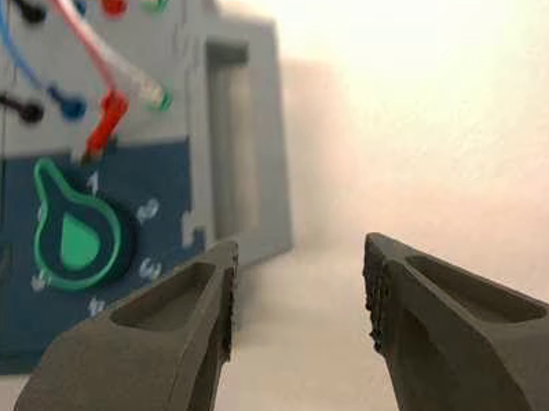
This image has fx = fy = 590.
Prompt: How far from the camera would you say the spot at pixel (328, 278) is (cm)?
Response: Its depth is about 36.4 centimeters.

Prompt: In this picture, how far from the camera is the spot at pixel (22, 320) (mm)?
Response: 290 millimeters, roughly.

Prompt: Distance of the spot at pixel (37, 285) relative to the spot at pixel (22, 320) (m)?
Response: Close to 0.018 meters.

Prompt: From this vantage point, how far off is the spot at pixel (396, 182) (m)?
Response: 0.367 meters from the camera.

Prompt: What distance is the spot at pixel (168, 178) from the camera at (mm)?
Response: Somewhere near 292 millimeters.

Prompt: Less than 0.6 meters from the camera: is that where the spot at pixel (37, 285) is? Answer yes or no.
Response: Yes

